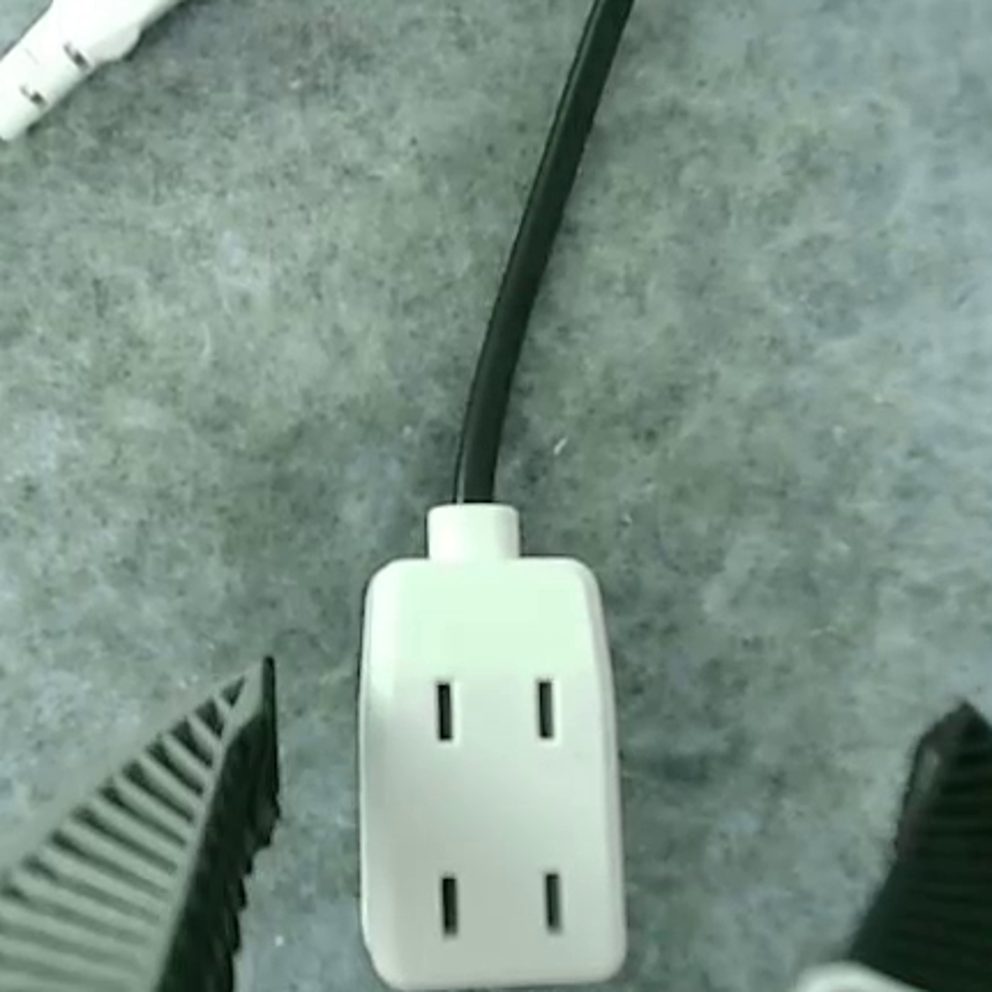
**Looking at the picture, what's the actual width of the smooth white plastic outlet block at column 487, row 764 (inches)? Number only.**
1.1

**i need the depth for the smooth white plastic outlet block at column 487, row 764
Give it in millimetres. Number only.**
110

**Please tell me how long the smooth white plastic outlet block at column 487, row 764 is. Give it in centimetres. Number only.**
5.0

